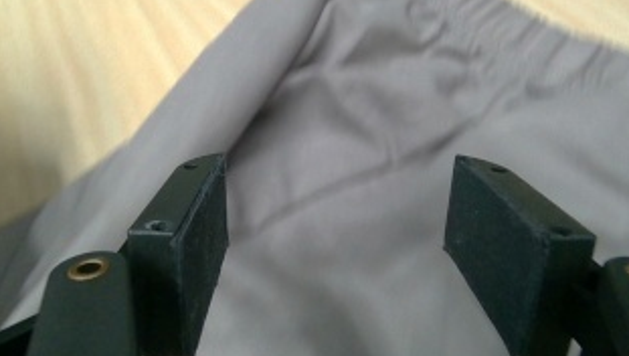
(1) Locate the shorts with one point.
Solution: (342, 195)
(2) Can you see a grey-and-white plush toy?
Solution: No.
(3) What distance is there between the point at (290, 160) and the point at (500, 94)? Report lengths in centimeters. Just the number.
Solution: 10.1
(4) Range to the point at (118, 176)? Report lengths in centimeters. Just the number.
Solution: 19.0
